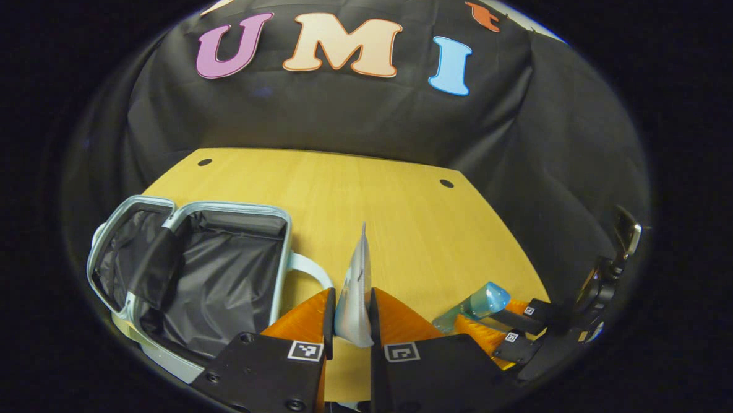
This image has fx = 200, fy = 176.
What's the z-distance of the surface at (421, 75) from the camera (metres)?
=> The camera is 0.496 metres from the surface at (421, 75).
How far is the surface at (296, 114) from me, looking through this camera (metres)?
=> Around 0.545 metres.
Give the depth of the surface at (278, 122) relative to the camera. Measure in metres.
=> Maybe 0.551 metres.
Guess how far the surface at (214, 290) is from the lens. Measure in metres.
=> 0.204 metres from the camera.
How far off is the surface at (273, 265) from whoever took this picture (metres)?
=> 0.272 metres.
The surface at (238, 291) and the surface at (423, 82): which of them is farther from the lens?
=> Farther: the surface at (423, 82)
Find the real distance, not the image one, between the surface at (273, 265) and the surface at (421, 75). Measure in metres.
=> 0.712 metres or so.
